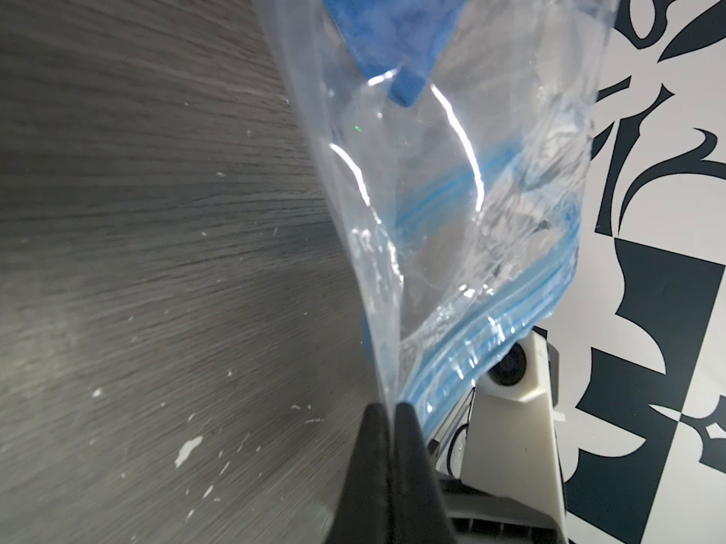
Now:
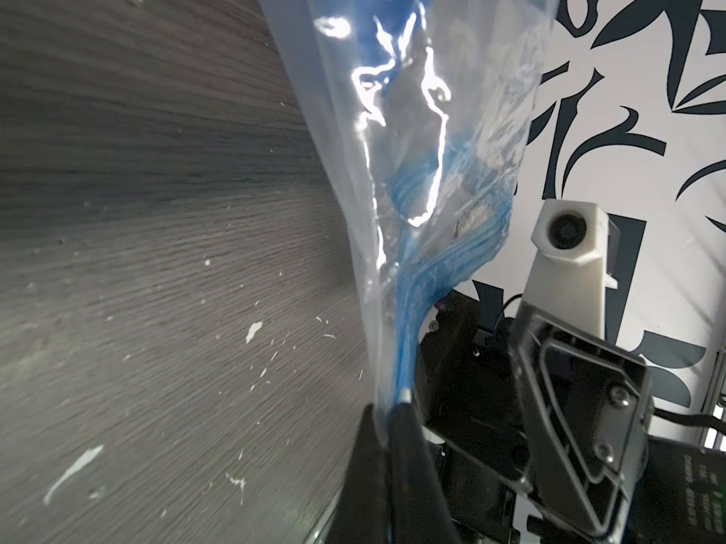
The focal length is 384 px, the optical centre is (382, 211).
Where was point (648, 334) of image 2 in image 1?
[725, 400]
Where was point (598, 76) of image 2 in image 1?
[666, 93]
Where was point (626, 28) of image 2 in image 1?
[704, 37]
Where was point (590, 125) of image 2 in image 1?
[655, 149]
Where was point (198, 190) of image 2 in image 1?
[71, 310]
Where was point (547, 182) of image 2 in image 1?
[601, 214]
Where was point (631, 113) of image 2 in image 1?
[707, 137]
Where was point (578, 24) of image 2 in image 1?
[642, 34]
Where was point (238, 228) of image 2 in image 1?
[151, 339]
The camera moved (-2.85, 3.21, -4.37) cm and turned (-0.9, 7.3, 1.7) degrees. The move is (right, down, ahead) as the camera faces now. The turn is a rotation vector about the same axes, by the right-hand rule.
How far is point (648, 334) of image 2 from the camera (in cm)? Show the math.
Same point in image 1: (725, 400)
Lens distortion: small, but non-square pixels can throw off triangulation
Depth ≈ 62.0 cm
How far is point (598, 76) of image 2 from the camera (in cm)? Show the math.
Same point in image 1: (666, 93)
Lens distortion: small, but non-square pixels can throw off triangulation
Depth ≈ 63.0 cm
